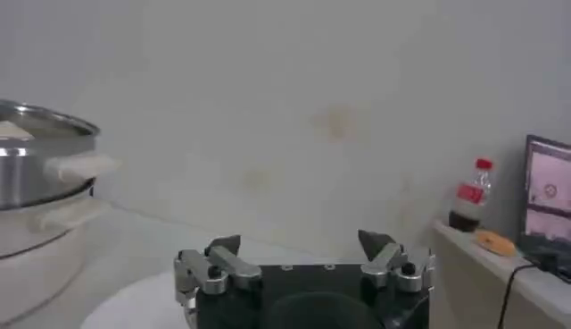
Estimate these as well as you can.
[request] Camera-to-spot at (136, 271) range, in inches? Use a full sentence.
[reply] Looking through the camera, the spot at (136, 271) is about 18.8 inches away.
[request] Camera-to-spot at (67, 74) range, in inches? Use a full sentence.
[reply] Looking through the camera, the spot at (67, 74) is about 25.4 inches away.
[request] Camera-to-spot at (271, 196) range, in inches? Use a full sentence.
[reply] Looking through the camera, the spot at (271, 196) is about 26.5 inches away.
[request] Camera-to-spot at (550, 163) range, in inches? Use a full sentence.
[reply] Looking through the camera, the spot at (550, 163) is about 25.7 inches away.
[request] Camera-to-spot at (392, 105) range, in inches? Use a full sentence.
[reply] Looking through the camera, the spot at (392, 105) is about 25.1 inches away.
